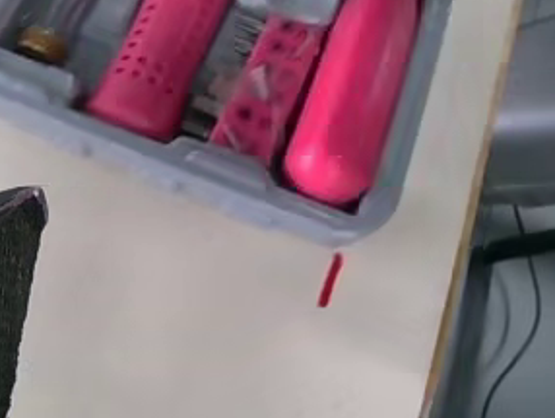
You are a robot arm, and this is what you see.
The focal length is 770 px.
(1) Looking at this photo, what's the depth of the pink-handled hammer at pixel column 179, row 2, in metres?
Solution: 0.209
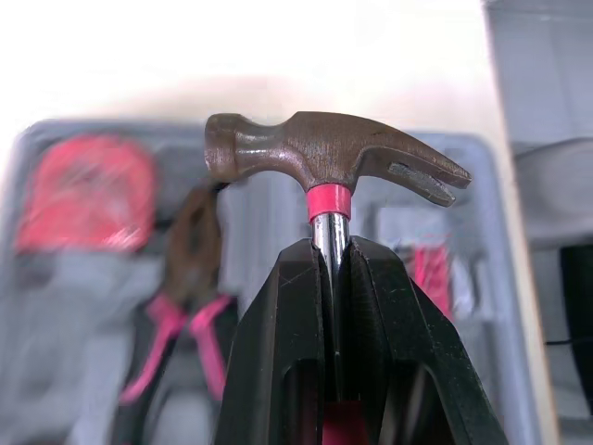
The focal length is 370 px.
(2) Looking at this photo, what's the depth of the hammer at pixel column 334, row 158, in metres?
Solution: 0.101
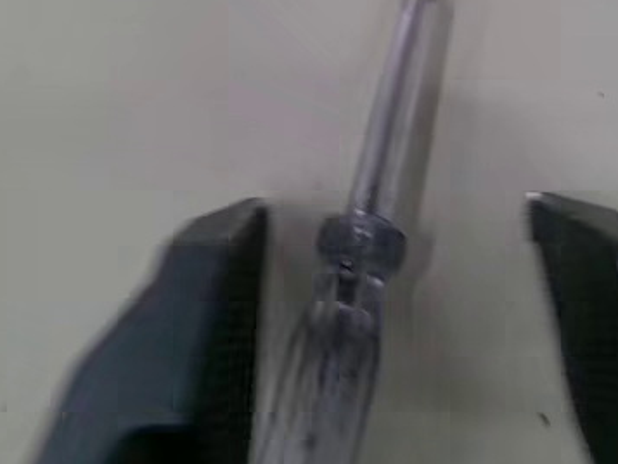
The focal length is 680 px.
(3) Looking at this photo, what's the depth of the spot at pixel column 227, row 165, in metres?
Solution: 0.106
